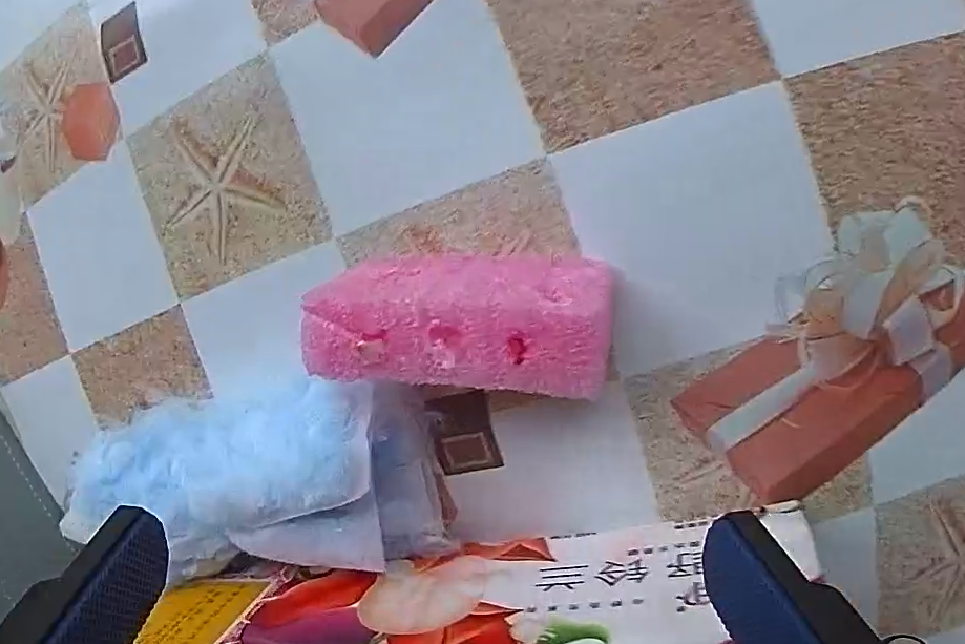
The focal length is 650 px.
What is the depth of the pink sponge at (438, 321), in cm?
14.9
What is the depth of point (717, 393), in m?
0.165
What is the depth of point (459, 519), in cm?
19.7
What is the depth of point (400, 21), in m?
0.167
